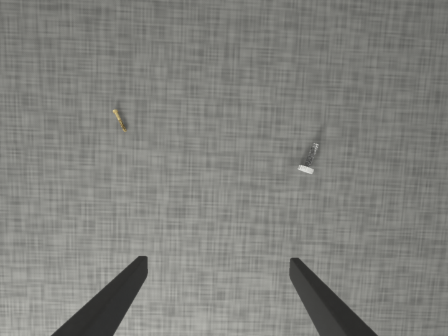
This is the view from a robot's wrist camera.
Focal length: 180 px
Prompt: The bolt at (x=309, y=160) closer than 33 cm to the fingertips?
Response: yep

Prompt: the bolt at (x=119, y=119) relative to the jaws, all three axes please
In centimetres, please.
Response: left: 13.1 cm, up: 11.9 cm, forward: 12.7 cm

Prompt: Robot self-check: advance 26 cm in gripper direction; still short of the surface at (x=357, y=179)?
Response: nope

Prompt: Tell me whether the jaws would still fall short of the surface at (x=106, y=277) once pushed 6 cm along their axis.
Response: yep

